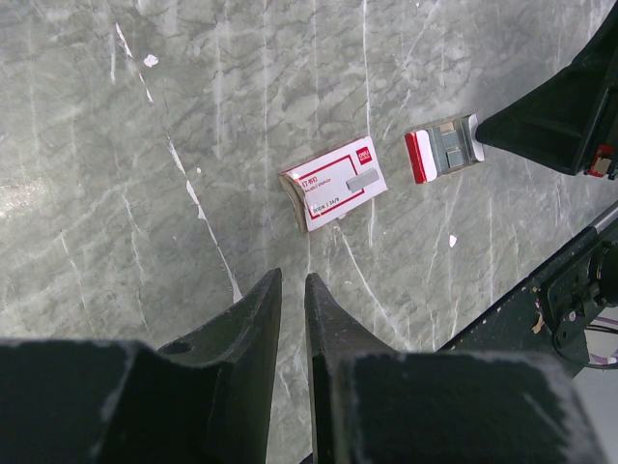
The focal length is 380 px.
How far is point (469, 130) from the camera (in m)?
0.300
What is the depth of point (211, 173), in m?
0.213
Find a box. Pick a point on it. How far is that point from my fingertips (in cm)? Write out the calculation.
Where the fingertips would meet: pixel (292, 279), depth ~ 14.9 cm
Box: pixel (324, 188), depth ~ 23.3 cm
Forward = object depth - fingertip depth = 23.3 - 14.9 = 8.4 cm
Right of the fingertips ~ 1.6 cm
Down from the fingertips ~ -4.6 cm
Distance = sqrt(forward**2 + right**2 + down**2) = sqrt(8.4**2 + 1.6**2 + (-4.6)**2) = 9.7 cm
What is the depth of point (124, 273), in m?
0.193
